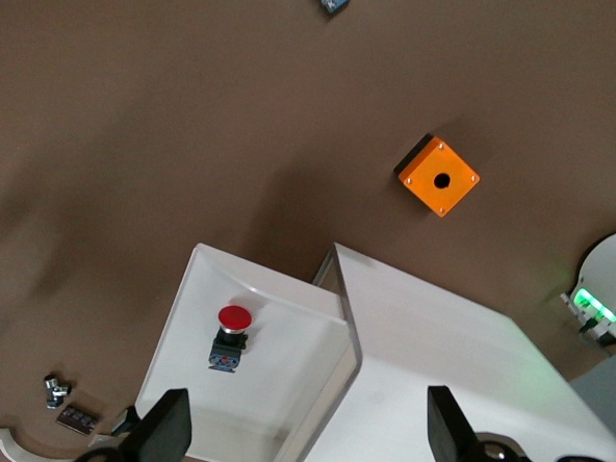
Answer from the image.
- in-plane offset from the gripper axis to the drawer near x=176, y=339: Left: 18.8 cm, down: 9.8 cm
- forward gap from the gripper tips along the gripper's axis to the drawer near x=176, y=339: 33.9 cm
